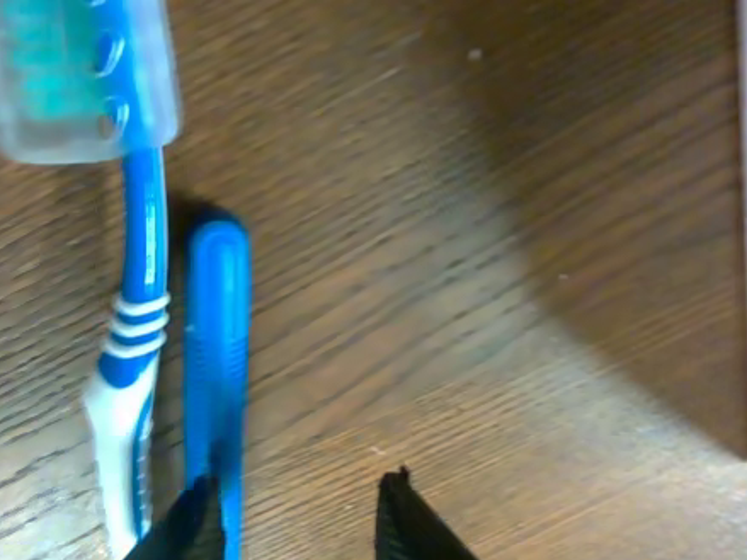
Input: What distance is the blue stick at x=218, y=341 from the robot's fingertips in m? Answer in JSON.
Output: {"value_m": 0.031}
